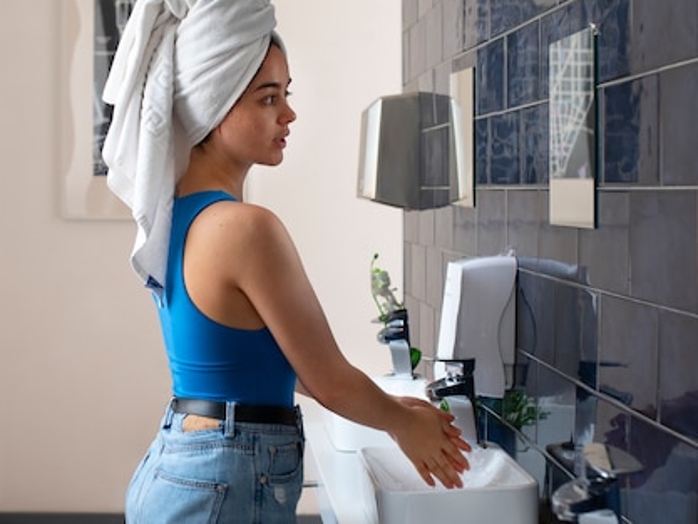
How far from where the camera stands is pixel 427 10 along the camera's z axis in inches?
144

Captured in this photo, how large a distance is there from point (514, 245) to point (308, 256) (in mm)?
2641

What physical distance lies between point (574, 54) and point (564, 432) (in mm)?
651

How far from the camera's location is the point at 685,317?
1.65 m

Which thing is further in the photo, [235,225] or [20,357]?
[20,357]

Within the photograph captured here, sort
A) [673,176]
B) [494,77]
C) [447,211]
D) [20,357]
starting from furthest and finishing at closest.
[20,357] > [447,211] > [494,77] > [673,176]

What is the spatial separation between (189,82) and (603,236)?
74 centimetres

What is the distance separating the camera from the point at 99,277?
516 cm

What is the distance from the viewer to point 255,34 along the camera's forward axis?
2152 millimetres

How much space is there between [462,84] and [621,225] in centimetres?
126

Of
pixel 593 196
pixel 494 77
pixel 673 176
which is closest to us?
pixel 673 176

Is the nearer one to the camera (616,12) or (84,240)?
(616,12)

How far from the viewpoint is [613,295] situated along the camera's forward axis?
6.37 ft

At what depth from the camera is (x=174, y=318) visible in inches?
83.2

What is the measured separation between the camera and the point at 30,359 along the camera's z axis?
203 inches

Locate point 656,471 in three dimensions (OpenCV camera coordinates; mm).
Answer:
(429, 291, 1759)

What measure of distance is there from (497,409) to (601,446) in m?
1.04

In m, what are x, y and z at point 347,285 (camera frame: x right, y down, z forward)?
(-0.01, 0.10, 5.19)

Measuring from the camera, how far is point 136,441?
5202 millimetres

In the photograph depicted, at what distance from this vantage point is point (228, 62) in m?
2.14

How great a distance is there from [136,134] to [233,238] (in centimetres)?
30

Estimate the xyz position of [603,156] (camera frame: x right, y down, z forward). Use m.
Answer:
(0.40, -0.16, 1.97)

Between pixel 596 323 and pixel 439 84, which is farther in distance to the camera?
pixel 439 84
